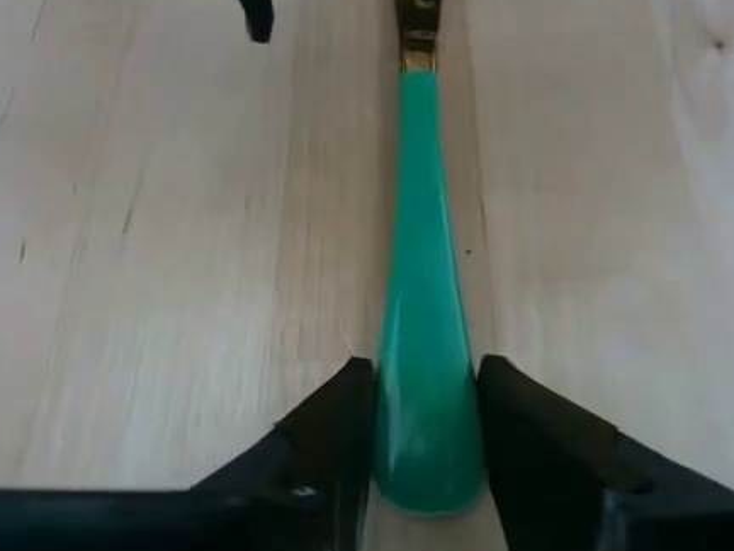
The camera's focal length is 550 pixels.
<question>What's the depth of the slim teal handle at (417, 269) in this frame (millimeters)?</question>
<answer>99 mm</answer>
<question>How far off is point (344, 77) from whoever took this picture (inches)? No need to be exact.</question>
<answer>5 in</answer>
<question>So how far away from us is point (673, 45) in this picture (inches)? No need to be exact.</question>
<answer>5 in</answer>
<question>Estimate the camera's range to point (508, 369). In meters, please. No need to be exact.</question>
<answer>0.09 m</answer>
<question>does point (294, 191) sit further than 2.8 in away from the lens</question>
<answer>yes</answer>
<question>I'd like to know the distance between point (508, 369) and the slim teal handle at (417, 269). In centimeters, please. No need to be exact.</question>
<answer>2 cm</answer>
